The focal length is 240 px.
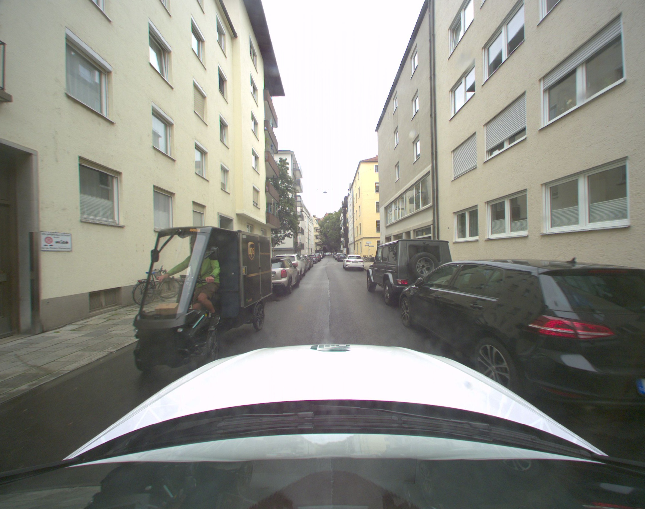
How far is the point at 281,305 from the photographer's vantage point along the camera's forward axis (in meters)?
7.29

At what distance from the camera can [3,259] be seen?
4816 millimetres

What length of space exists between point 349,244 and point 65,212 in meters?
61.4

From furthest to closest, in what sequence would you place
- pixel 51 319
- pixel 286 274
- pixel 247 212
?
1. pixel 247 212
2. pixel 286 274
3. pixel 51 319

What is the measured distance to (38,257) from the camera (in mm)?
4814

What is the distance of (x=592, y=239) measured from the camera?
524 cm

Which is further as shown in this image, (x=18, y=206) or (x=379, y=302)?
(x=379, y=302)

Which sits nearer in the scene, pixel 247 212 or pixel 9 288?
pixel 9 288

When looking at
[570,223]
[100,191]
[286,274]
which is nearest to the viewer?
[570,223]

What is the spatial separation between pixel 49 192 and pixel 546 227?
1180cm

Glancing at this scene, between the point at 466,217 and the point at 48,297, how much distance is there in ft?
42.3

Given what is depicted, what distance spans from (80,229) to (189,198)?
4948 mm

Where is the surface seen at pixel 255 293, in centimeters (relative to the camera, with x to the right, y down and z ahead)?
(-143, 79, 482)

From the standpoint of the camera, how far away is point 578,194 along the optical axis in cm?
559

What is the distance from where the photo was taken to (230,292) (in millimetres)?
4325

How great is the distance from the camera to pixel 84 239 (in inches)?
229

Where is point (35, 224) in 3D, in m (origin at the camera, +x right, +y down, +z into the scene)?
(-5.89, -0.57, 4.88)

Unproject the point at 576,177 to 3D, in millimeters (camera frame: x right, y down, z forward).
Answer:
(5802, -1731, 5603)

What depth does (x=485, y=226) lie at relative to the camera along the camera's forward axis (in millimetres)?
8752

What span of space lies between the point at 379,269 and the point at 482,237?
4.04 m

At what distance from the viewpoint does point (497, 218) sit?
8947mm

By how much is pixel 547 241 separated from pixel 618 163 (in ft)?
6.79
